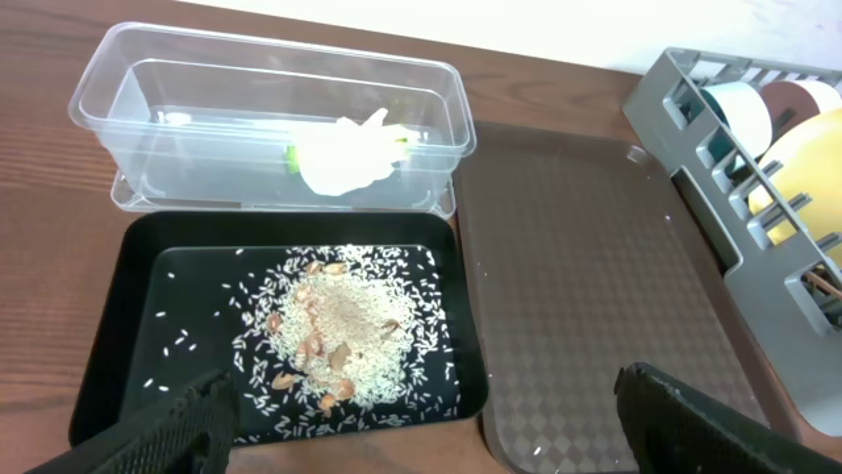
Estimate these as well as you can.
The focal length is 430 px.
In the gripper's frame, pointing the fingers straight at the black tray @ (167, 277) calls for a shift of 21.5 cm left and 11.4 cm down.
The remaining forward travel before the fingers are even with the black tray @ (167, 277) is 23.5 cm.
